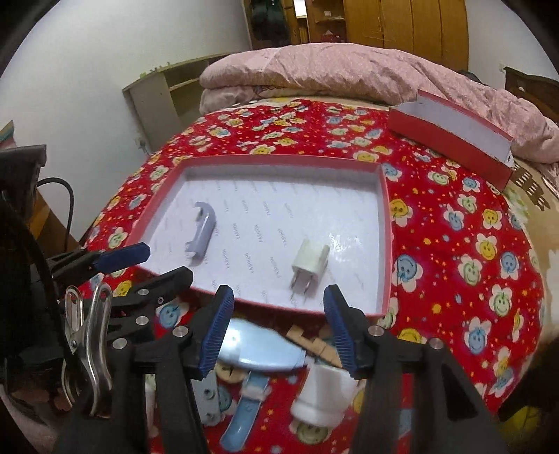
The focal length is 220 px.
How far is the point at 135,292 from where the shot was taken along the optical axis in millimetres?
105

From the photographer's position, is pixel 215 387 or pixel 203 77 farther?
pixel 203 77

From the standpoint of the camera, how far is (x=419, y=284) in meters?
0.172

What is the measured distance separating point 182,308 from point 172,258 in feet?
0.210

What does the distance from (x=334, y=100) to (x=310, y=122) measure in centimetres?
25.8

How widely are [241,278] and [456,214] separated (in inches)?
10.74

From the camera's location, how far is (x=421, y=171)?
9.98 inches

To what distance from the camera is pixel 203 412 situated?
0.133 meters

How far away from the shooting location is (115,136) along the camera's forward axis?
1.024 meters

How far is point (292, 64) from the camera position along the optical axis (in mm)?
598

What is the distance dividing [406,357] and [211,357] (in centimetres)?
7.6

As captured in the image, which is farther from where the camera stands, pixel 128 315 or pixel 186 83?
pixel 186 83

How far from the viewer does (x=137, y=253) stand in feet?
0.548

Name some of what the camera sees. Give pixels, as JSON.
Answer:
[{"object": "metal clip", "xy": [91, 335]}]

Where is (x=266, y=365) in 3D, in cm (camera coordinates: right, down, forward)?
(-1.0, 10.0, 14.3)

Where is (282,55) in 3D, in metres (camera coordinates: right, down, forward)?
(0.010, -0.699, 0.626)

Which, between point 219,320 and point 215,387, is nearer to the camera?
point 219,320

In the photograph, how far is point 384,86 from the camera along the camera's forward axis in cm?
50.4
